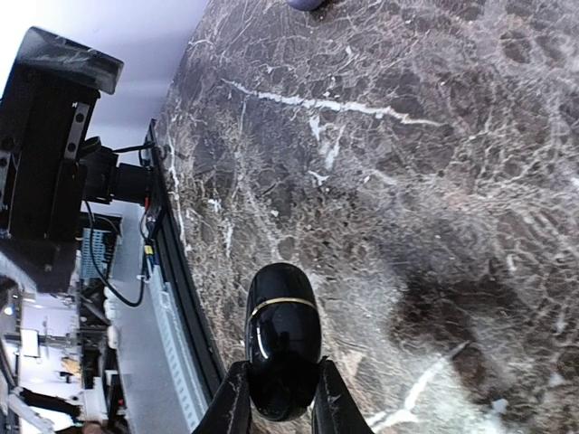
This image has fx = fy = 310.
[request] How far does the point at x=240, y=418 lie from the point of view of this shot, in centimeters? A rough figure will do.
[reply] approx. 7 cm
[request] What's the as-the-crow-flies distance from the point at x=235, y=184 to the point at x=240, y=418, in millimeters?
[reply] approx. 218 mm
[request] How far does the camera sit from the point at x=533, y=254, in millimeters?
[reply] approx. 88 mm
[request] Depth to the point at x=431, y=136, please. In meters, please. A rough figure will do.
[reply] approx. 0.13 m
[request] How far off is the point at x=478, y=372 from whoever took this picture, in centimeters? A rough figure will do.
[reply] approx. 10 cm
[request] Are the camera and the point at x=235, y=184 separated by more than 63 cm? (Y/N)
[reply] N
